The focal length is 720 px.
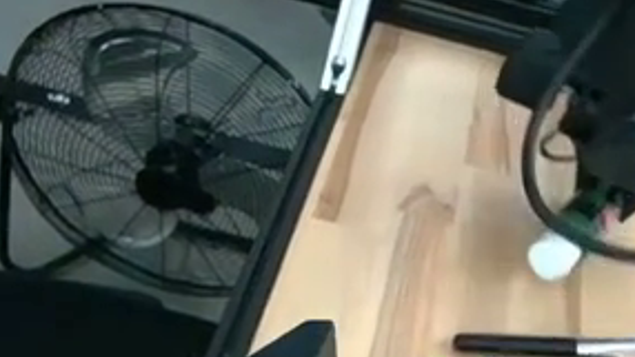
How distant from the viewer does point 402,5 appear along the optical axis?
62.7 cm

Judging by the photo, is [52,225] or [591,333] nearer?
[591,333]

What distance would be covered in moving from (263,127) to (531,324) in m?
0.790

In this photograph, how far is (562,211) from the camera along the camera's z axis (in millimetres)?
462

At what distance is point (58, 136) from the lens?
4.103ft

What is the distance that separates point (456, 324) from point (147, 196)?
2.910 feet

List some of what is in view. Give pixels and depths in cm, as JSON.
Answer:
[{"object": "white cap", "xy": [558, 256], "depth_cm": 44.7}, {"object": "fan", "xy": [192, 162], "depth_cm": 119.8}]

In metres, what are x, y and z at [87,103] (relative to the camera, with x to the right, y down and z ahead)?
(-0.341, -0.112, 1.194)

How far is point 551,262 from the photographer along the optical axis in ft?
1.467

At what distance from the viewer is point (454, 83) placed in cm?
58.6

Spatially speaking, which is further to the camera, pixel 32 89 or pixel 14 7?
pixel 14 7

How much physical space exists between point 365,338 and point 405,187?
0.126 m

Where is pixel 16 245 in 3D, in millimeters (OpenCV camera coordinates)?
(-527, 123, 1398)

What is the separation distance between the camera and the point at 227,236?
125.6 cm

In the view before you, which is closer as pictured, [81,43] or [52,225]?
[81,43]

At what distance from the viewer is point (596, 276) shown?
0.454 metres

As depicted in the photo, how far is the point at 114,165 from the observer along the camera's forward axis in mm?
1255

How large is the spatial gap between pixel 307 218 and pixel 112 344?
21.5 centimetres
